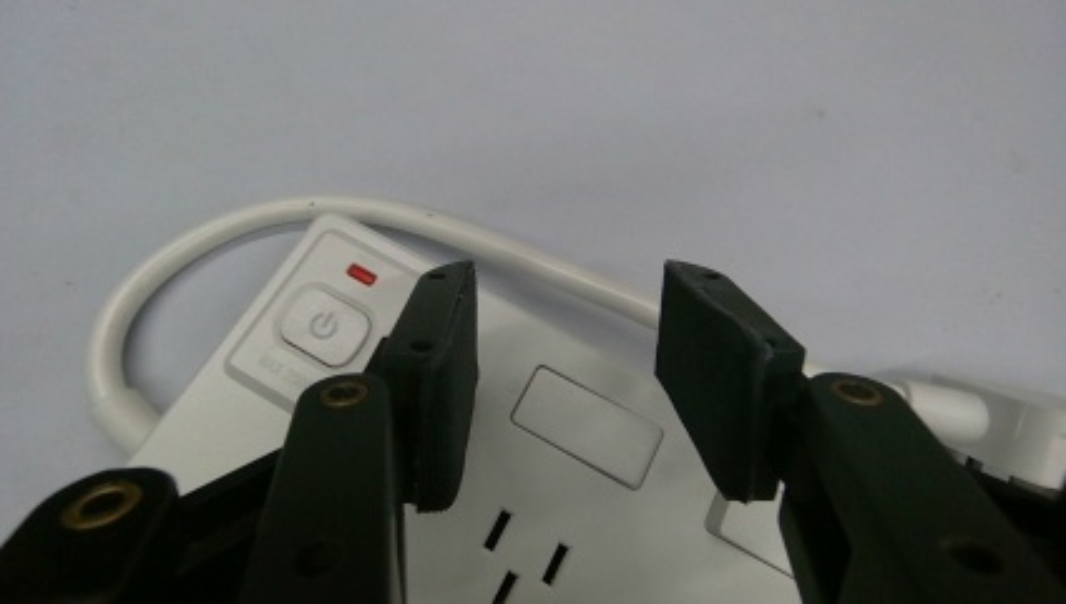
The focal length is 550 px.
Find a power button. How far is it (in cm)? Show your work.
Position in the image: (323, 325)
Edges: (290, 307), (357, 346)
Size in pixels = √((357 − 290)² + (346 − 307)²) = 78 px
Real size ≈ 1.7 cm
Depth = focal length × real size ÷ size in pixels = 550 × 1.7 ÷ 78 = 12.0 cm
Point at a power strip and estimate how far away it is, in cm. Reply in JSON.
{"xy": [574, 522], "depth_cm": 10.6}
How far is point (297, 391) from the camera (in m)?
0.110
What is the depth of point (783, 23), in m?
0.186
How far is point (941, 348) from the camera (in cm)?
15.0
